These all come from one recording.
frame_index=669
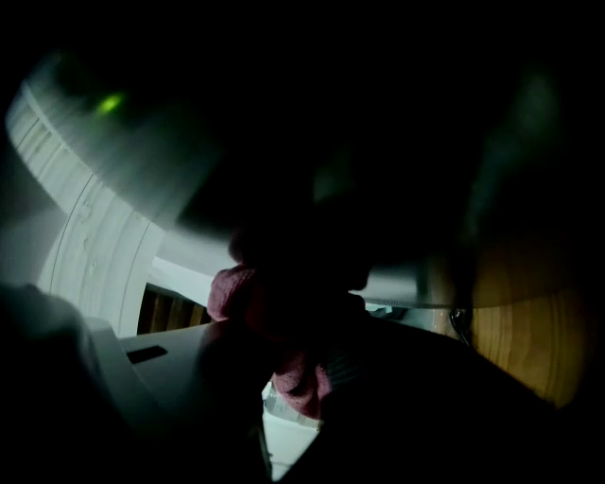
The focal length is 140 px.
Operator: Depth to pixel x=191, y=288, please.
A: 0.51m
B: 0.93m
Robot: B
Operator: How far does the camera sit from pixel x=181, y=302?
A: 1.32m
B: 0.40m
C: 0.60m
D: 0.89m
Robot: A
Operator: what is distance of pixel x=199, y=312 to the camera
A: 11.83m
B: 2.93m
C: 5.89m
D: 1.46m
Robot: D
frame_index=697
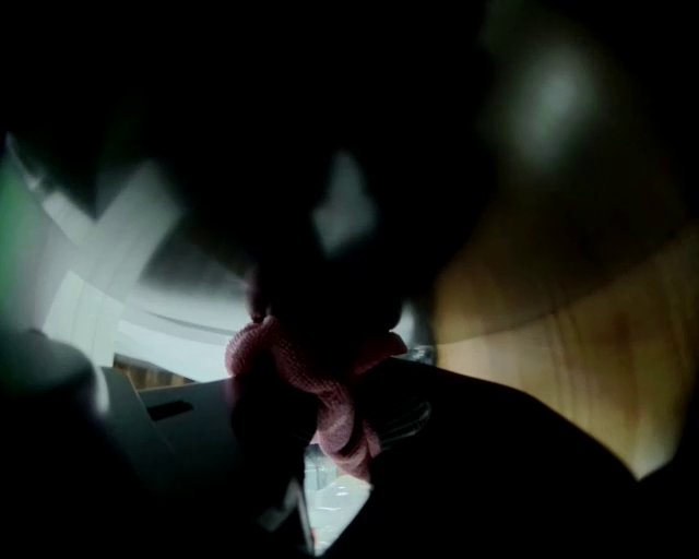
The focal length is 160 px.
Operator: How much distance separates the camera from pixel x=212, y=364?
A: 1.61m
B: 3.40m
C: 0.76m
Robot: C
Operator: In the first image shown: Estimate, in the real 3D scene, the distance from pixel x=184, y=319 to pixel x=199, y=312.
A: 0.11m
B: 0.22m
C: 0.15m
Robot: B
